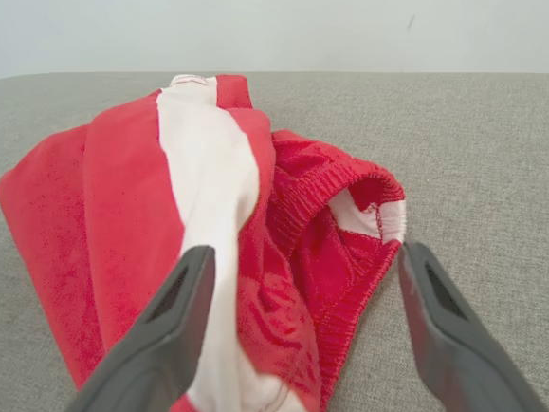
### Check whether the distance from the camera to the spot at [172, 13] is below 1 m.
Yep.

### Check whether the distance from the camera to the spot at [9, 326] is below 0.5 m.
Yep.

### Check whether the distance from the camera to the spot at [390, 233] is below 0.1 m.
Nope.

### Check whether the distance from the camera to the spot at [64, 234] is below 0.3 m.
Yep.

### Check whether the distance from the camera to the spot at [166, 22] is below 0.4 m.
Nope.

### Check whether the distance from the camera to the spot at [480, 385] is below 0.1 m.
Yep.

